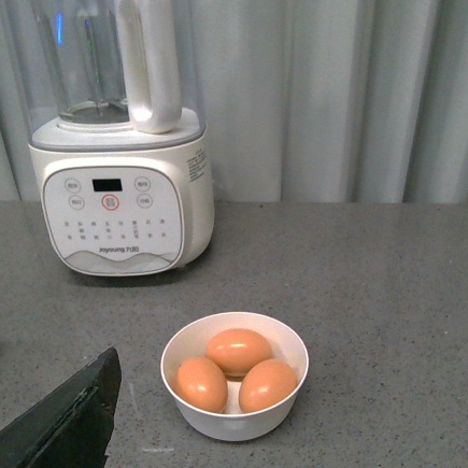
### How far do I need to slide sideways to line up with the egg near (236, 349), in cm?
Left by 2.3 centimetres

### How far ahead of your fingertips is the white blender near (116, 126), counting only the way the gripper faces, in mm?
406 millimetres

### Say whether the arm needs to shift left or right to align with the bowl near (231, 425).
Left

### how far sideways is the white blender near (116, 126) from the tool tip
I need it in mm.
Left by 159 millimetres

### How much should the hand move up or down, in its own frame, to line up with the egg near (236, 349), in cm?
Down by 17.9 centimetres

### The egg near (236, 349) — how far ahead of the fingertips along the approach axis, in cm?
20.8 centimetres

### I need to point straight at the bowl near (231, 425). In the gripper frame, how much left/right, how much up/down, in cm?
Left by 2.4 centimetres, down by 19.1 centimetres

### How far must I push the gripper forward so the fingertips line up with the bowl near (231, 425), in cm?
13.7 centimetres

